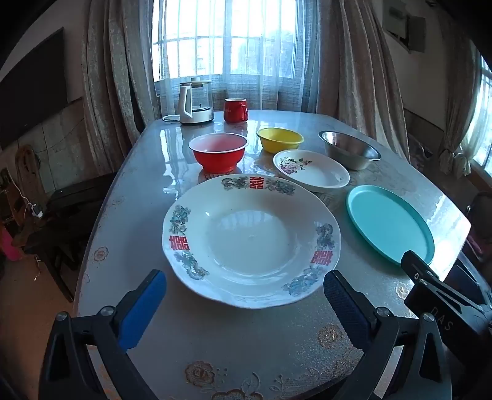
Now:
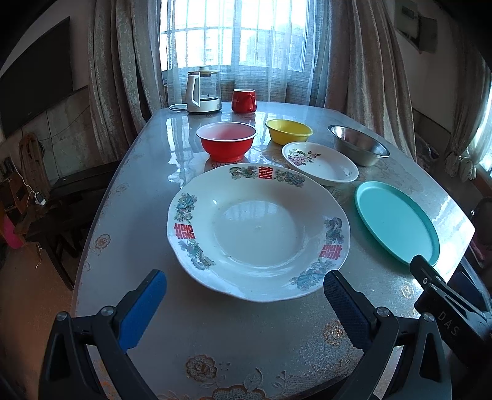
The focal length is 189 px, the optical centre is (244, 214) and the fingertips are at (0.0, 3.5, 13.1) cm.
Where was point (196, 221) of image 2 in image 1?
[190, 233]
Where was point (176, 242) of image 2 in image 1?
[172, 253]
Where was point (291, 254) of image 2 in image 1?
[283, 261]
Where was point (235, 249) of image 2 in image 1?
[229, 258]
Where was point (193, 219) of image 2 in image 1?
[187, 231]
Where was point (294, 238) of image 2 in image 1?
[286, 245]
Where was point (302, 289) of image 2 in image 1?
[293, 295]
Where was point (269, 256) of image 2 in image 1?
[262, 263]
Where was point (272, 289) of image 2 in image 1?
[265, 296]
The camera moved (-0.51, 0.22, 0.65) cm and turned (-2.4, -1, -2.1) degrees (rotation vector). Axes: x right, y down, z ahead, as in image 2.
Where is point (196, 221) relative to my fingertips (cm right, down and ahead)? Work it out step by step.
Same point in image 1: (190, 233)
Lens distortion: small
Corrected for the turn = (190, 233) rotated by (2.4, 1, 2.1) degrees = (193, 223)
Disparity in x = 193 - 196 = -3 px, too small to triangulate
Depth ≈ 20.1 cm
Right of the camera = (x - centre x) × depth / focal length = (196 - 244) × 20.1 / 189 = -5.1 cm
Down from the camera = (y - centre y) × depth / focal length = (221 - 214) × 20.1 / 189 = 0.7 cm
Offset = (right, down, depth) - fingertips = (-5.1, 0.7, 20.1) - (0.0, 3.5, 13.1) = (-5.1, -2.8, 7.0) cm
Between the fingers? no
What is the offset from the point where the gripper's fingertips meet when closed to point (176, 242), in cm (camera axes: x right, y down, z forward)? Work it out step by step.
Same point in image 1: (172, 253)
Lens distortion: small
Corrected for the turn = (172, 253) rotated by (2.4, 1, 2.1) degrees = (175, 242)
Disparity in x = 175 - 176 = -1 px, too small to triangulate
Depth ≈ 16.5 cm
Right of the camera ≈ -6.2 cm
Down from the camera ≈ 2.5 cm
Offset = (right, down, depth) - fingertips = (-6.2, 2.5, 16.5) - (0.0, 3.5, 13.1) = (-6.2, -1.0, 3.4) cm
Between the fingers? no
